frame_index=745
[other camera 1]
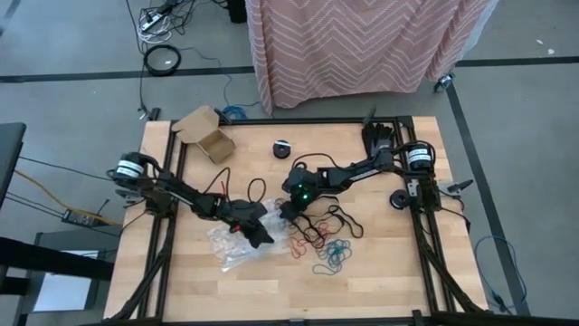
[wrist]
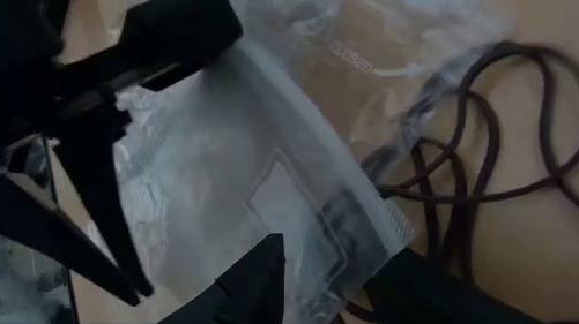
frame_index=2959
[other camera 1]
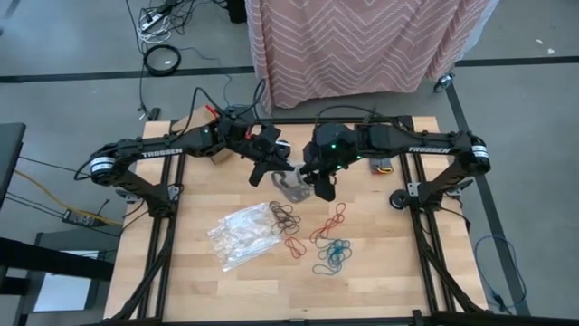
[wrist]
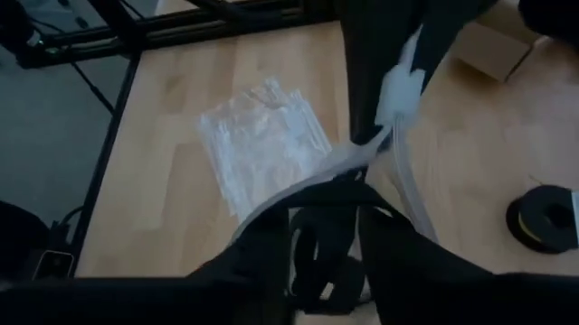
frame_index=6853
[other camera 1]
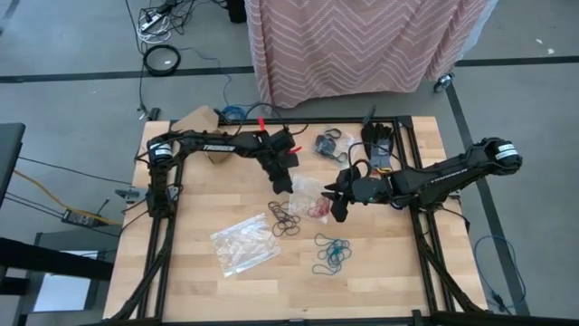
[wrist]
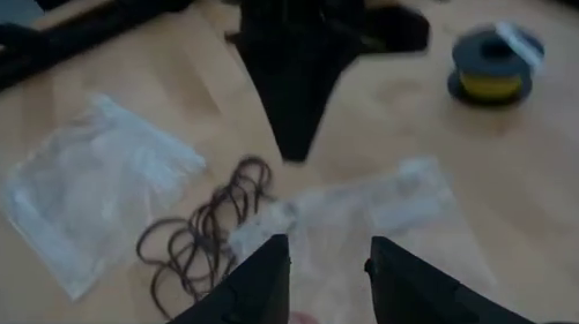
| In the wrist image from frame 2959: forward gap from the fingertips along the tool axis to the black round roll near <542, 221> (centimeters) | 16.4 |
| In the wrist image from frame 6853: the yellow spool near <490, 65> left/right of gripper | right |
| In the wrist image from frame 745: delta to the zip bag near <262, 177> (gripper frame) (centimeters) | left by 2.2, up by 0.5, forward by 5.4 |
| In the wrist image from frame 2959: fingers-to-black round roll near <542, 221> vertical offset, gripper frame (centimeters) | down by 10.5 |
